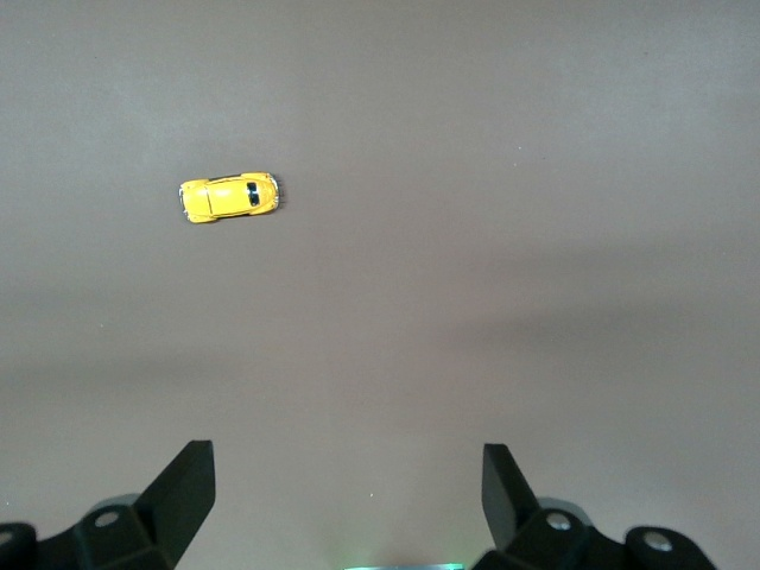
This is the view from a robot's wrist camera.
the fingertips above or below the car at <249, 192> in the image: Below.
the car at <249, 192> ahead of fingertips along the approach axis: 35.1 centimetres.
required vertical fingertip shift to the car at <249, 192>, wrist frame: Up: 12.2 centimetres.
